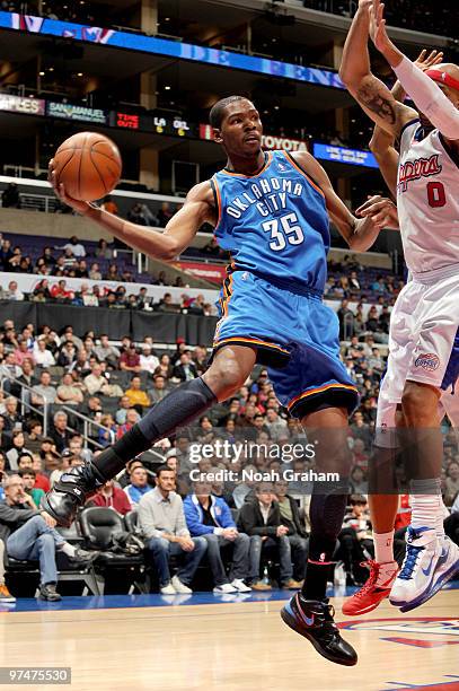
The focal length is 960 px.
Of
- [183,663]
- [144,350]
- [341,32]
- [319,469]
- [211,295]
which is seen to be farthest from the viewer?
[341,32]

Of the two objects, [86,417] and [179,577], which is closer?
[179,577]

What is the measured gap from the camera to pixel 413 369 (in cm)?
425

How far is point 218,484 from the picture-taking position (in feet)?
35.7

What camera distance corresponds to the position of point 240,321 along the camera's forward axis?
14.3ft

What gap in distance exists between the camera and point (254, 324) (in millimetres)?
4316

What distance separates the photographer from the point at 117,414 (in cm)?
1392

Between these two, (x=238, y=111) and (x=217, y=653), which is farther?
(x=217, y=653)

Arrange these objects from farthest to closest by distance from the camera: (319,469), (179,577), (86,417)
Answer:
(86,417), (179,577), (319,469)

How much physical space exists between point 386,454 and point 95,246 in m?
20.9

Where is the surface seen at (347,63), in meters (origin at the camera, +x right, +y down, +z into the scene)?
(0.59, -1.40, 4.77)

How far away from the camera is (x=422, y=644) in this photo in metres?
5.86

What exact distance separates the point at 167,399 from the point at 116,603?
16.7 ft

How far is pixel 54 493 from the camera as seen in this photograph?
4109 millimetres

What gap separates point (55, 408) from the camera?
1368cm

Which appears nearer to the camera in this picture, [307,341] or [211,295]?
[307,341]

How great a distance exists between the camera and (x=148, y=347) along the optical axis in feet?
55.0

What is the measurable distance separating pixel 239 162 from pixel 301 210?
1.30ft

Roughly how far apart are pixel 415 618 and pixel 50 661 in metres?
3.50

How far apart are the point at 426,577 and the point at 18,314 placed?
43.4 feet

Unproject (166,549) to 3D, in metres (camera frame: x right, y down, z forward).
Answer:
(-0.64, 2.05, 9.66)

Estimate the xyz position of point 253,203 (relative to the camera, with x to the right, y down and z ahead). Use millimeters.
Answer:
(114, -681, 4621)

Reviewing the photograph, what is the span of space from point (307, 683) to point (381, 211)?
7.57ft
